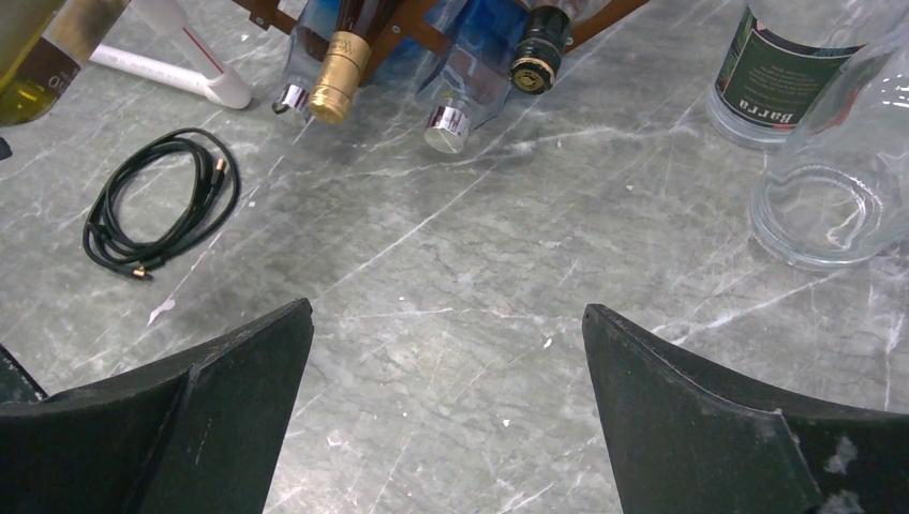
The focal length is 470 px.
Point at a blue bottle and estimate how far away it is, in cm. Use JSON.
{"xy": [462, 93], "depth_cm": 36.5}
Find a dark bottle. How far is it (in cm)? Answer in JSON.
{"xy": [364, 21], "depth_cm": 34.9}
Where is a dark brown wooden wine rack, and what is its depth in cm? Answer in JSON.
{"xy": [405, 26], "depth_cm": 40.9}
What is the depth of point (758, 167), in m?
0.386
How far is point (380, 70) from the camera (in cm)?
51.8
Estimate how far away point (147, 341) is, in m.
0.439
